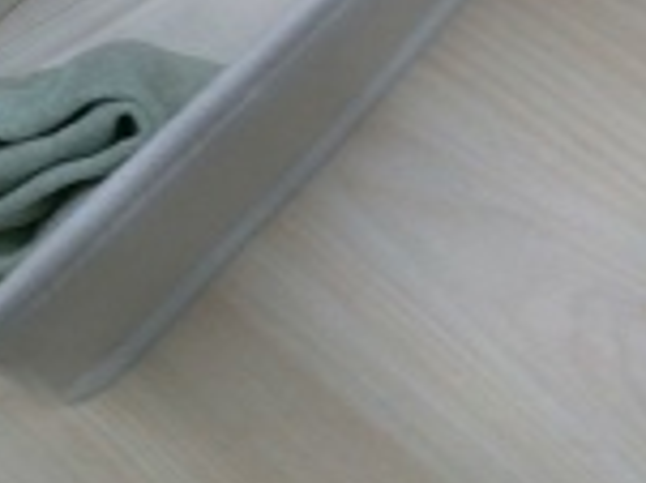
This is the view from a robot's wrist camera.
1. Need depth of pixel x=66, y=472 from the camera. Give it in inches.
around 10.2 in
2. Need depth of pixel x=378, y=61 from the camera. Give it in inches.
around 11.2 in
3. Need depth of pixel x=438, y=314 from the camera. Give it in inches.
around 11.3 in
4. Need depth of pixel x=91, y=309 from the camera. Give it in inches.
around 8.3 in
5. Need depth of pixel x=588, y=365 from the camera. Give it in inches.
around 11.3 in
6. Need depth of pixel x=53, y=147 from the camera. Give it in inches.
around 9.3 in
